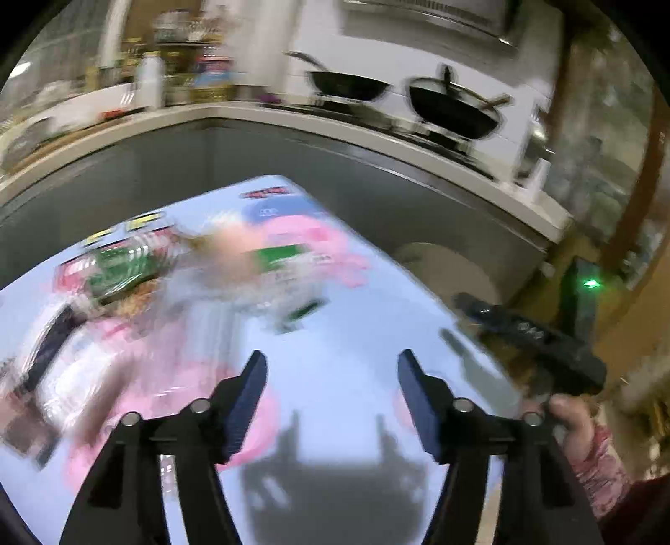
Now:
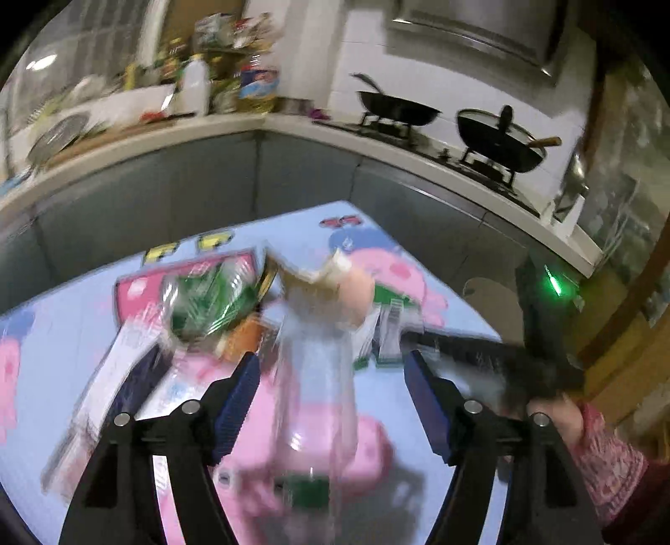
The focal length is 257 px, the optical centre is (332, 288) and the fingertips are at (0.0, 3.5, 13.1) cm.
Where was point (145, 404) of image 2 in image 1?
[55, 357]
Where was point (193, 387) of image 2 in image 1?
[97, 343]
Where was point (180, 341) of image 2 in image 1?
[94, 306]
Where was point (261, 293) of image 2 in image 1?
[166, 259]
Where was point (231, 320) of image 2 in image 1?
[133, 284]
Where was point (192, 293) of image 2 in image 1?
[106, 264]
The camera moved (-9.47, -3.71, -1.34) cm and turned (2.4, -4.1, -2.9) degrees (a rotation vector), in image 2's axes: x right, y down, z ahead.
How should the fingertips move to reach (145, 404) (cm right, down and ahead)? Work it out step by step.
Same point in image 1: (55, 357)
Lens distortion: too large to triangulate
Depth ≈ 15.1 cm
Right of the camera ≈ -15.1 cm
Down from the camera ≈ 9.4 cm
From the fingertips = (right, down, depth) − fingertips = (-15.1, 9.4, 15.1) − (0.0, 3.5, 13.1) = (-15.1, 5.9, 2.0) cm
Between the fingers? no
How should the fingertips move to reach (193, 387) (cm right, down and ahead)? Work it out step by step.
Same point in image 1: (97, 343)
Lens distortion: too large to triangulate
Depth ≈ 17.8 cm
Right of the camera ≈ -11.4 cm
Down from the camera ≈ 8.1 cm
From the fingertips = (right, down, depth) − fingertips = (-11.4, 8.1, 17.8) − (0.0, 3.5, 13.1) = (-11.4, 4.6, 4.7) cm
Between the fingers? no
